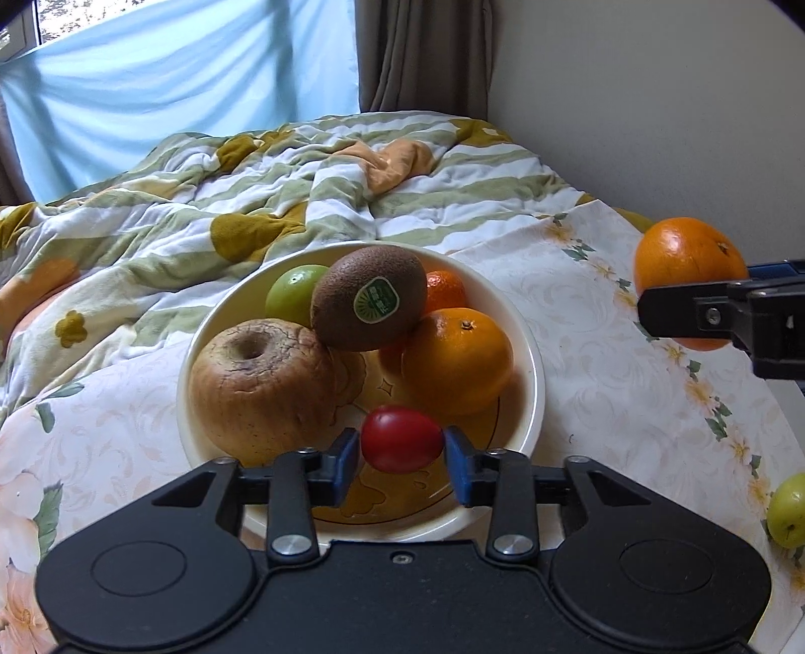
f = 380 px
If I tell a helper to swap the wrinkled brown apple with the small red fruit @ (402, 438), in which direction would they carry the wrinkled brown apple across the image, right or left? right
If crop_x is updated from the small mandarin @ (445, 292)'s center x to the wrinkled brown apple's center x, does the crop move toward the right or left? left
